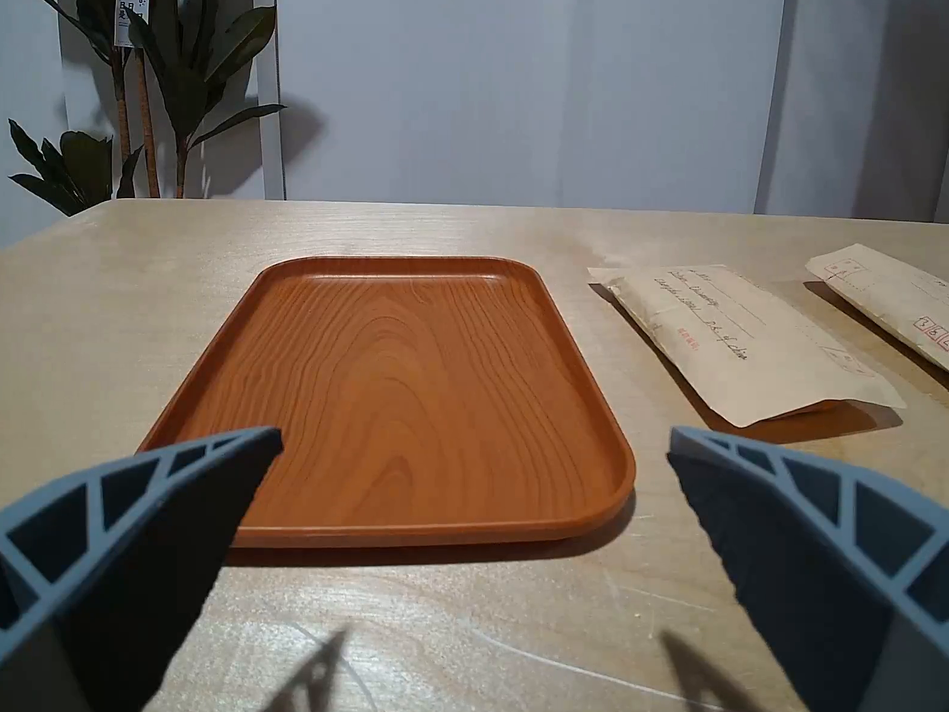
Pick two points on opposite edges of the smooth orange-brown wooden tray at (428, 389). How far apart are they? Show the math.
Physical size: about 17.3 cm
Opposite edges: (168, 403), (604, 399)
Size in pixels = sqrt((604 - 168)^2 + (403 - 399)^2) = 436 px
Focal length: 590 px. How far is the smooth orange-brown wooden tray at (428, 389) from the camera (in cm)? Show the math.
Distance = focal length * physical size / size in pixels = 590 * 17.3 / 436 = 23.4 cm
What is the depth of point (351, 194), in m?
1.67
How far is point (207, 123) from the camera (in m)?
1.38
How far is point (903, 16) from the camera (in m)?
1.66
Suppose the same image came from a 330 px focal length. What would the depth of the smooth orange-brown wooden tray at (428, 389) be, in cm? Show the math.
Distance = focal length * physical size / size in pixels = 330 * 17.3 / 436 = 13.1 cm
